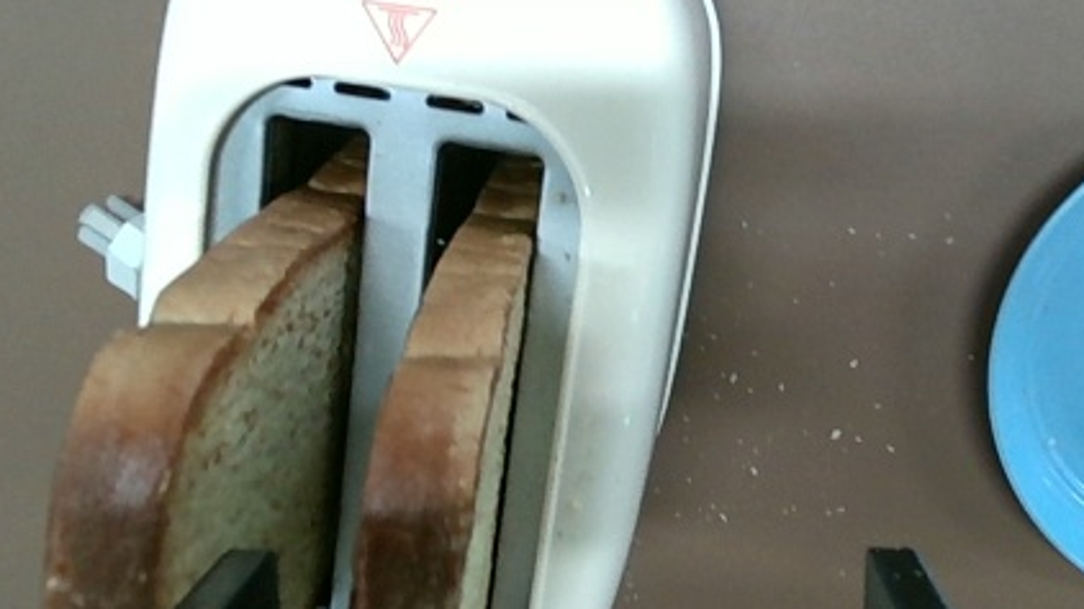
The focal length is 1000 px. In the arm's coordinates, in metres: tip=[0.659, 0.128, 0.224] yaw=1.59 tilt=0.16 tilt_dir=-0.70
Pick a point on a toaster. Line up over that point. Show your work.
Toaster: pixel (453, 106)
Spot straight below the gripper: (626, 395)
Offset right in the image ≈ -0.040 m
Offset up in the image ≈ 0.068 m
Image right, in the arm's axes = (cos(yaw), sin(yaw)) = (cos(1.59), sin(1.59)) = (-0.019, 1.000)
Image up, in the arm's axes = (-sin(yaw), cos(yaw)) = (-1.000, -0.019)
Move = offset right · image right + offset up · image up = -0.040 · (-0.019, 1.000) + 0.068 · (-1.000, -0.019) = (-0.067, -0.041) m
Target = tip + move = (0.659, 0.128) + (-0.067, -0.041) = (0.592, 0.087) m
Distance to move = √((-0.067)² + (-0.041)²) = 0.079 m
Lined up to begin with (within 0.02 m)? 0.079 ≥ 0.02, so no
